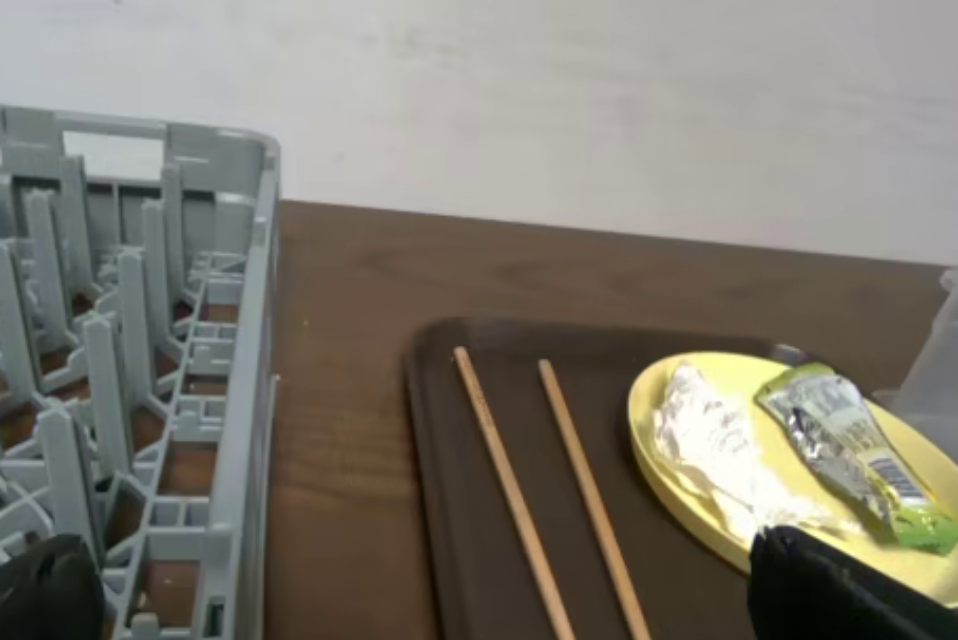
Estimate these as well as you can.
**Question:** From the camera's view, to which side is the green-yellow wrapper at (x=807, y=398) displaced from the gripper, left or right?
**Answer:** Right.

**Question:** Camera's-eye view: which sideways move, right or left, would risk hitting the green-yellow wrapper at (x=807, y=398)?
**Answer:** Right.

